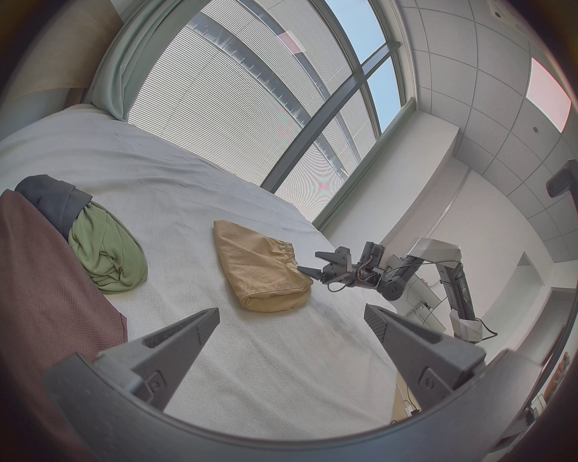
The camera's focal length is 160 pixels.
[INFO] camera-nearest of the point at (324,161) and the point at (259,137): point at (259,137)
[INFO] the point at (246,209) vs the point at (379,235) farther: point at (379,235)
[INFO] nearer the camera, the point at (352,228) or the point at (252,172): point at (252,172)
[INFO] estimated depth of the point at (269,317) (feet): 0.9
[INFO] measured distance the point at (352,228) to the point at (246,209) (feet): 5.7
